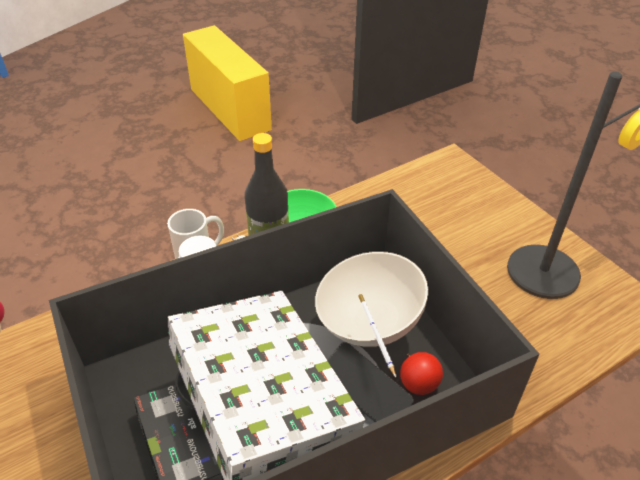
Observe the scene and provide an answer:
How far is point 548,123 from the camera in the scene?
2.733 meters

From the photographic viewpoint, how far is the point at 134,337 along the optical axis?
1071 millimetres

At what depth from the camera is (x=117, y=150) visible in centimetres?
257.7

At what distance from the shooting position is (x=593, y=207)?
7.676ft

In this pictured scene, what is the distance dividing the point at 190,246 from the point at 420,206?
1.713ft

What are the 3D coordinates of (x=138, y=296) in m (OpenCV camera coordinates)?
(-0.292, 0.091, 1.014)

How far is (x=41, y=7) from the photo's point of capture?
318.6 cm

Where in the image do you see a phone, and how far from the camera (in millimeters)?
(368,384), 982 millimeters

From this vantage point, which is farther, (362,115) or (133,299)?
(362,115)

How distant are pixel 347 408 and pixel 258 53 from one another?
261.3 cm

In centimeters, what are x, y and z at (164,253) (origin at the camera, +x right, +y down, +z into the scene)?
(-53.1, 4.6, 215.7)

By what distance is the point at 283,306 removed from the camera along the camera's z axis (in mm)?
998

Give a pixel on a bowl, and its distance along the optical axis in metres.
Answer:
(382, 292), 1.103 metres

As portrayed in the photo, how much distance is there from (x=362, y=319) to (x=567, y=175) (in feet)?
5.601

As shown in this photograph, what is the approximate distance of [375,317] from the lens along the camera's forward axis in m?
1.073

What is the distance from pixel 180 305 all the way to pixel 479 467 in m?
0.966

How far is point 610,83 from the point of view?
3.046 ft

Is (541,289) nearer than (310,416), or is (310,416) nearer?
(310,416)
